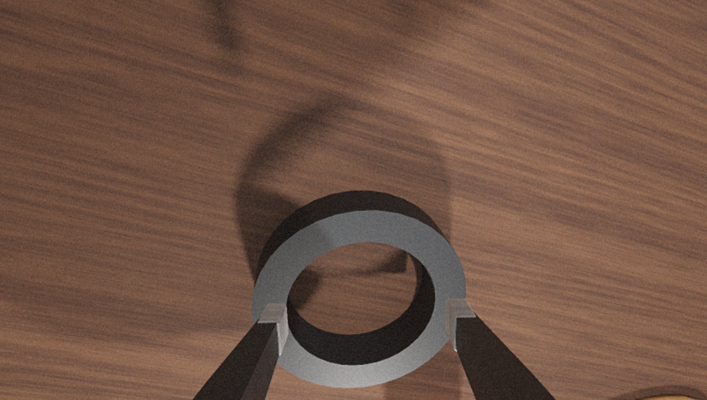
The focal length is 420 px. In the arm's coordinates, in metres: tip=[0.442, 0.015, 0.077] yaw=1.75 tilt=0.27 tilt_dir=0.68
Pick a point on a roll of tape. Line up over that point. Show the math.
Roll of tape: pixel (384, 342)
Going straight down, the gripper lands at: (349, 247)
Gap right in the image ≈ 0.016 m
Gap up in the image ≈ -0.057 m
Image right, in the arm's axes = (cos(yaw), sin(yaw)) = (cos(1.75), sin(1.75)) = (-0.178, 0.984)
Image up, in the arm's axes = (-sin(yaw), cos(yaw)) = (-0.984, -0.178)
Move = gap right × image right + gap up × image up = 0.016 × (-0.178, 0.984) + (-0.057) × (-0.984, -0.178) = (0.053, 0.026) m
Target = tip + move = (0.442, 0.015) + (0.053, 0.026) = (0.495, 0.041) m
Length of the move = √(0.053² + 0.026²) = 0.059 m
Lined up already (within 0.02 m)? 0.059 ≥ 0.02, so no
